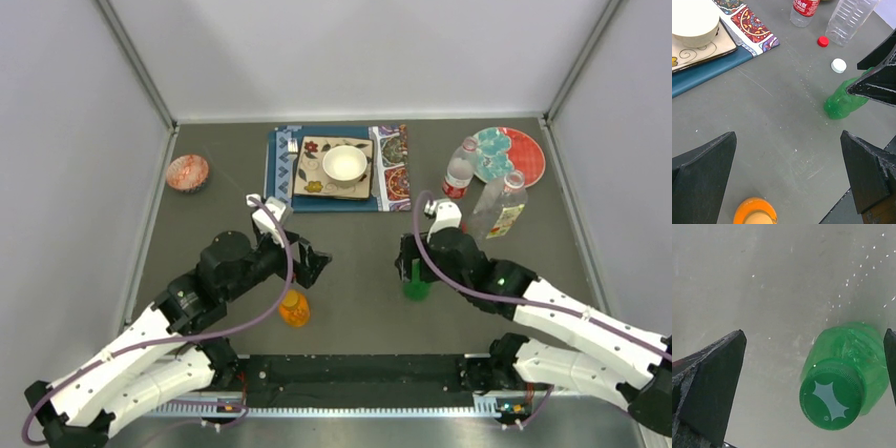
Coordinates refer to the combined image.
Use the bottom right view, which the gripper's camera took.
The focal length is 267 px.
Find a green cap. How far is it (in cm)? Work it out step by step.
Position in the image: (831, 394)
Endpoints: (817, 425), (847, 365)
Apparent size = sqrt((847 - 817)**2 + (425 - 365)**2) = 67 px
Physical size ~ 3.0 cm
Depth = focal length * physical size / apparent size = 267 * 3.0 / 67 = 12.0 cm
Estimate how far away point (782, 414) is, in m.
0.288
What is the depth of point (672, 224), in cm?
33.0
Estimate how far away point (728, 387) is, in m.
0.122
